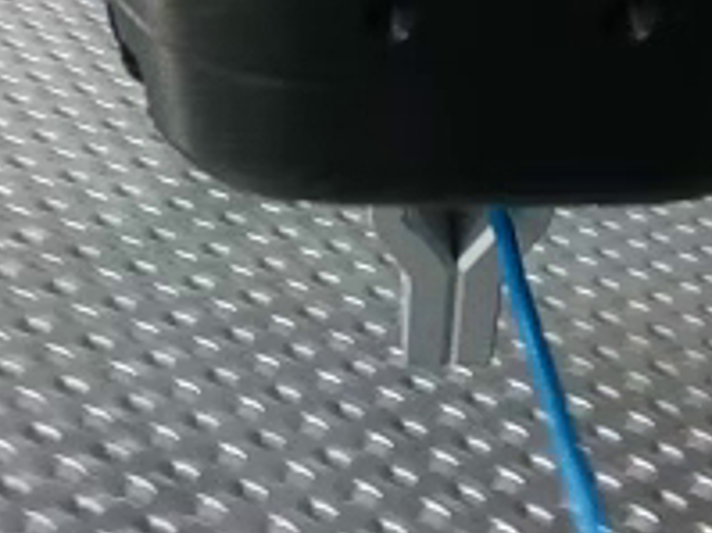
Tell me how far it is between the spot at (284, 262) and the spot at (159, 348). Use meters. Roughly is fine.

0.06

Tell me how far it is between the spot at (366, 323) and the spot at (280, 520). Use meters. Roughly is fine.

0.09

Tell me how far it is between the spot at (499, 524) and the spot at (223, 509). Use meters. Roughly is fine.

0.08

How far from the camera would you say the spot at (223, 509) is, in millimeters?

298

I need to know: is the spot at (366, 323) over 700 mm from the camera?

no

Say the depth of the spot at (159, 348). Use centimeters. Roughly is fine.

34

